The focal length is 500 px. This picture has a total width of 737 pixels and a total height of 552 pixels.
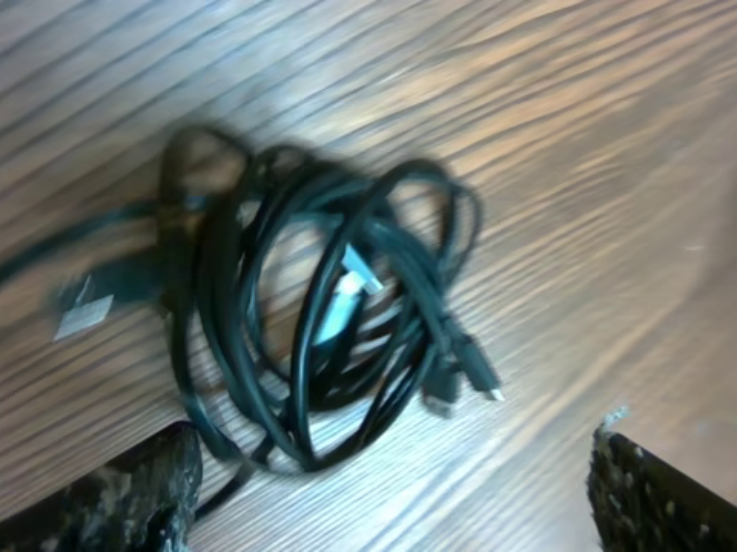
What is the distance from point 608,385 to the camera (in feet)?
0.83

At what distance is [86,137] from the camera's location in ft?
0.51

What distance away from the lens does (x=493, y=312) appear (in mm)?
218

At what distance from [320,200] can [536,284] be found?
0.354 feet

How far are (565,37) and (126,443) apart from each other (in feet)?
0.75

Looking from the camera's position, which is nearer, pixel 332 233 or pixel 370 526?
pixel 332 233

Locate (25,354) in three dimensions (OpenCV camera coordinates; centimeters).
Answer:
(-11.0, 2.5, 16.7)

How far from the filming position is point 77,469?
0.597 feet

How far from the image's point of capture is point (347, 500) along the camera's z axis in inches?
8.72

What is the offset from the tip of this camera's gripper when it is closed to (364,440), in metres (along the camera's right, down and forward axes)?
(-0.007, 0.036, 0.117)

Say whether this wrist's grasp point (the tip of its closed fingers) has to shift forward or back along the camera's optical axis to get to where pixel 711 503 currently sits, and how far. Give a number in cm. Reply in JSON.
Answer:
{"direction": "back", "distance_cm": 3.3}

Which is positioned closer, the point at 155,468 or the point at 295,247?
the point at 155,468

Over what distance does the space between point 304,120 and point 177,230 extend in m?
0.06

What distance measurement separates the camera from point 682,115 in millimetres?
221

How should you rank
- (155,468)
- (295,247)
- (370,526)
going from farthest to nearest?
(370,526)
(295,247)
(155,468)

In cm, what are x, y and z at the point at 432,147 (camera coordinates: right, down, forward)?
(2.5, -4.9, 18.9)

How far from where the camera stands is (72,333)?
16.9 cm

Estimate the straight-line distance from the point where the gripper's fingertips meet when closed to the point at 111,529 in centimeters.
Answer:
4.8

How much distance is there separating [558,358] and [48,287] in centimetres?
21.0

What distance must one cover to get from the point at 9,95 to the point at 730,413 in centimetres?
38.3

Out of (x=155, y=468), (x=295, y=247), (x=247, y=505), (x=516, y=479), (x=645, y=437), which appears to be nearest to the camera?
(x=155, y=468)

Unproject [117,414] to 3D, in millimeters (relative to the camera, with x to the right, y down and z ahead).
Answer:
(-88, 49, 181)

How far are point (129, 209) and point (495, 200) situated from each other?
5.30 inches

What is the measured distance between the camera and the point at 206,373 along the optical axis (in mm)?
186

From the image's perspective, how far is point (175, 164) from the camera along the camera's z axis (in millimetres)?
165

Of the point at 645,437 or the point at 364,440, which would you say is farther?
the point at 645,437

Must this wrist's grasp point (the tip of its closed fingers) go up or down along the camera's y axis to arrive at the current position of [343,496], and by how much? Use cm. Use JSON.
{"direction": "down", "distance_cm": 6.3}
